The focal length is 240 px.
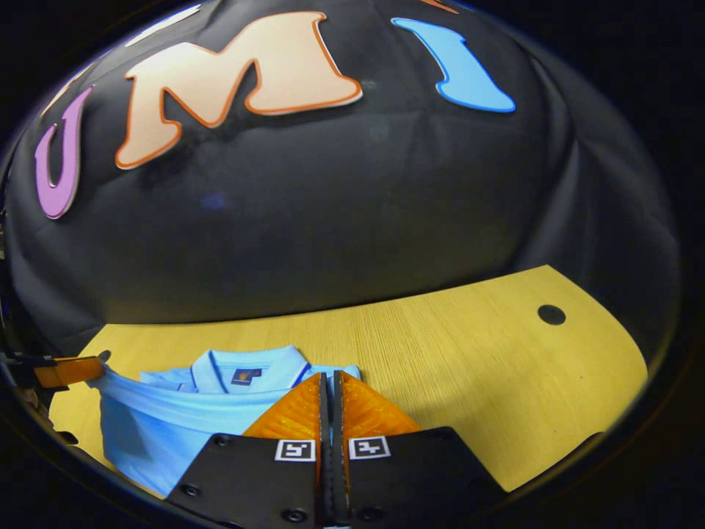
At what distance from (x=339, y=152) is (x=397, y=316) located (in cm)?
27.2

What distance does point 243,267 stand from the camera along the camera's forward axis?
311 mm

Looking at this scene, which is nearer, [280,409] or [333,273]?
[280,409]

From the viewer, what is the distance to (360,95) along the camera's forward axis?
8.98 inches

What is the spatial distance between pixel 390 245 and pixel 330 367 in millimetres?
207

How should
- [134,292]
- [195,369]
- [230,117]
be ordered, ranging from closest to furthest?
[230,117], [195,369], [134,292]

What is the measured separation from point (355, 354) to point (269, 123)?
35.1cm

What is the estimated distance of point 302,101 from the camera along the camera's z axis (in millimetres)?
220

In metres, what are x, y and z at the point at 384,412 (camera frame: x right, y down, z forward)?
(0.017, 0.077, 0.088)

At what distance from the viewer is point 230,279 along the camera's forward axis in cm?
31.7

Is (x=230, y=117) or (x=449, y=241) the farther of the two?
(x=449, y=241)

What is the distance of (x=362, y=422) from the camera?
80mm

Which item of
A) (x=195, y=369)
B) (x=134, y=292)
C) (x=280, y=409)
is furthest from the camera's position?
(x=134, y=292)

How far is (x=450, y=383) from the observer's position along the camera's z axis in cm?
21.4

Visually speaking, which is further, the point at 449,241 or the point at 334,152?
the point at 449,241

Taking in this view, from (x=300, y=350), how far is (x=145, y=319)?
1.145ft

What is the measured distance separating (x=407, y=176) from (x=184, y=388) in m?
0.448

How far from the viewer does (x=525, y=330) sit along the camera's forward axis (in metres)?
0.256

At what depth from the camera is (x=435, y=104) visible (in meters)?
0.245

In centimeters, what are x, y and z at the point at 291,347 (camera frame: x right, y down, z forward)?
(-8.1, 12.6, 29.0)

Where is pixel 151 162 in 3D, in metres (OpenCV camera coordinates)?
(-0.268, -0.165, 0.200)

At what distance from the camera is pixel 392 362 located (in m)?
0.261

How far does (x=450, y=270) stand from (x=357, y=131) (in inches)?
11.36
